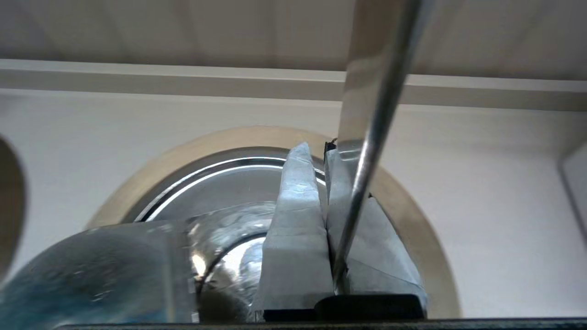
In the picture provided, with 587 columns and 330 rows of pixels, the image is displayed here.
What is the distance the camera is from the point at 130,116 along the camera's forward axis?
0.282 m

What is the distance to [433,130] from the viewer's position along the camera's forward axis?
28.4 cm

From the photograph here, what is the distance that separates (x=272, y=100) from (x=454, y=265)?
215mm

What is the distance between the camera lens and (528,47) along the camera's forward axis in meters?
0.250

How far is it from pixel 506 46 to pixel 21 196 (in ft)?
1.417

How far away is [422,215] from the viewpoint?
0.793ft

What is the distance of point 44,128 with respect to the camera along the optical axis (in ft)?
0.890

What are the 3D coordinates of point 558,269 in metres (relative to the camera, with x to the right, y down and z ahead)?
(0.199, 0.078, 0.221)

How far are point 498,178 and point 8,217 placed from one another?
1.358ft

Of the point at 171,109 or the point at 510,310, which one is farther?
the point at 171,109

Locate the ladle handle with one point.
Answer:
(367, 151)

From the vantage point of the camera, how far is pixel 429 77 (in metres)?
0.287

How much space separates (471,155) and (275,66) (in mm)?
202

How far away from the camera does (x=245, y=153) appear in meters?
0.268

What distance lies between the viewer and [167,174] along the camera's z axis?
0.255m

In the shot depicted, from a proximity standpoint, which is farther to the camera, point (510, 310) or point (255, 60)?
point (255, 60)

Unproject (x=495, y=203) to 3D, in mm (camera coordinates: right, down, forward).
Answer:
(168, 31, 246)
